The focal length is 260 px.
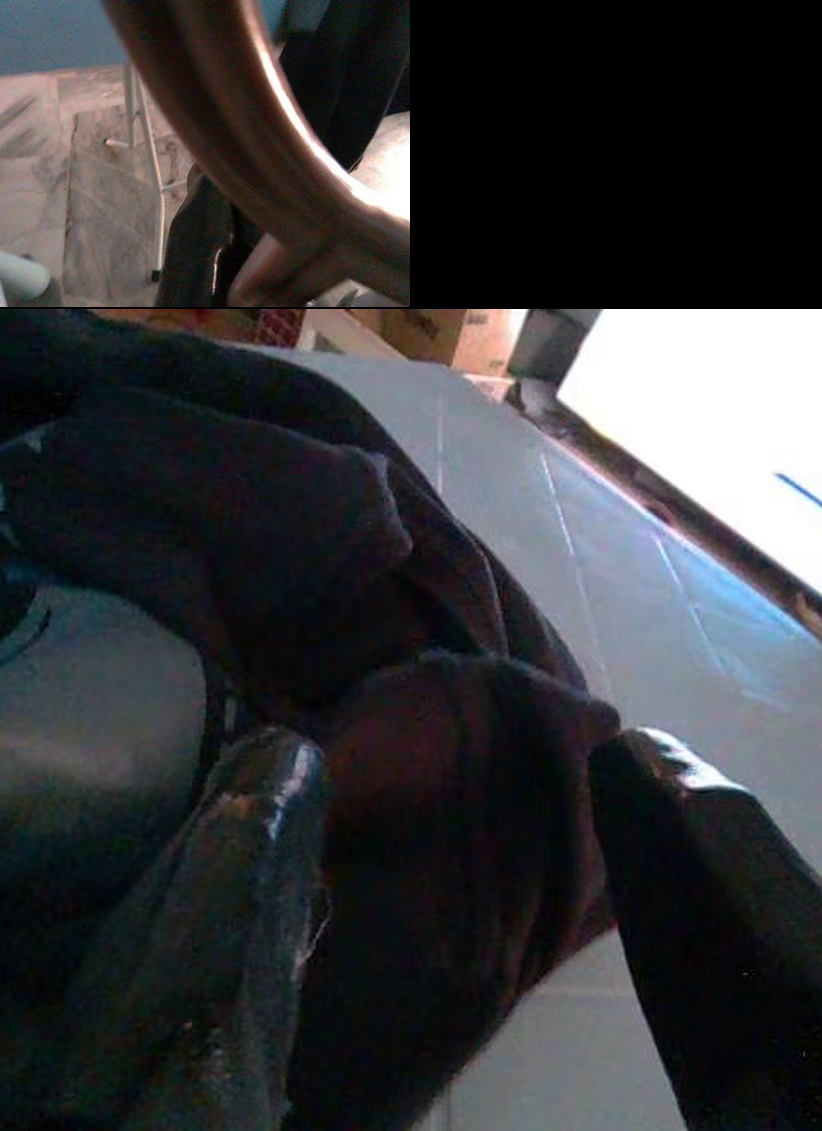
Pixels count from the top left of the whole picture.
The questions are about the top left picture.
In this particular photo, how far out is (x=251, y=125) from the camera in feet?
0.158

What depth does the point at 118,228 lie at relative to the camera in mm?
831

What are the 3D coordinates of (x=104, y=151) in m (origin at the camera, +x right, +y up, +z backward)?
(-0.416, 0.006, -1.046)

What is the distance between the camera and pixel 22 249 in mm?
771

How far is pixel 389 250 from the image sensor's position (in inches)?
1.94

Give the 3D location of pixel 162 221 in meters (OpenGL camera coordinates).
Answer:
(-0.137, -0.209, -0.786)

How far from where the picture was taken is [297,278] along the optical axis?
0.057 m

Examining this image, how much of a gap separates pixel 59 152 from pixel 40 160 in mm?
74

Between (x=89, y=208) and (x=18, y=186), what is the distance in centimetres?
28.1

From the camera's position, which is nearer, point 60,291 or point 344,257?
point 344,257

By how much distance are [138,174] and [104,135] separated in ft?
0.887

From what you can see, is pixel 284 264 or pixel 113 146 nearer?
pixel 284 264

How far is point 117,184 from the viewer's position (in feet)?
3.083

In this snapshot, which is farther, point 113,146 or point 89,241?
point 113,146

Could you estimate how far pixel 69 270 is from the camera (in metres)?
0.741

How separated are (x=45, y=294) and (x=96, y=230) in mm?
203

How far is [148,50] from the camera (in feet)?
0.155

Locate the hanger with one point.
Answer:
(256,115)
